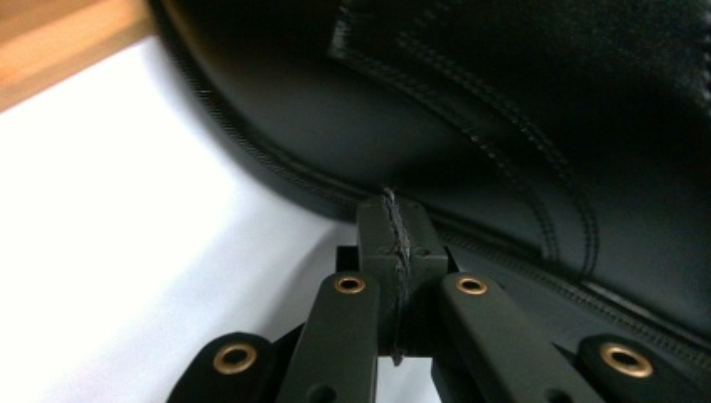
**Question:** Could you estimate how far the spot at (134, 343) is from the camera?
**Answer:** 0.11 meters

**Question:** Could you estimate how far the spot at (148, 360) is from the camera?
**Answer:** 0.11 meters

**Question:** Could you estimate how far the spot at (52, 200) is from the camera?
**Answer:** 0.13 meters

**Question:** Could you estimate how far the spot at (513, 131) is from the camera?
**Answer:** 0.08 meters

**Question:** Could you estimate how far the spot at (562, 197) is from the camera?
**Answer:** 0.09 meters

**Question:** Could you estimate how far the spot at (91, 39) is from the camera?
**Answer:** 0.15 meters

